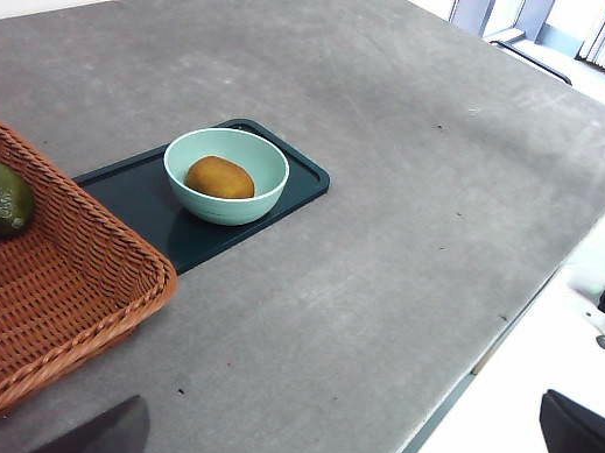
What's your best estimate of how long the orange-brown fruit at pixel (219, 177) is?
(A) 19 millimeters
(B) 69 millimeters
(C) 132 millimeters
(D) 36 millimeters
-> (B)
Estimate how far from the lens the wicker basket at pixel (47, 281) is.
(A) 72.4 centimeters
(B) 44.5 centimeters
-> (B)
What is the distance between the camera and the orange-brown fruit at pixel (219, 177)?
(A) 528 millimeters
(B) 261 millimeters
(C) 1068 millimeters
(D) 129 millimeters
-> (A)
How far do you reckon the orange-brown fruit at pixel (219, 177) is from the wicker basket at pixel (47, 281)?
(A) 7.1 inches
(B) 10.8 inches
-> (A)
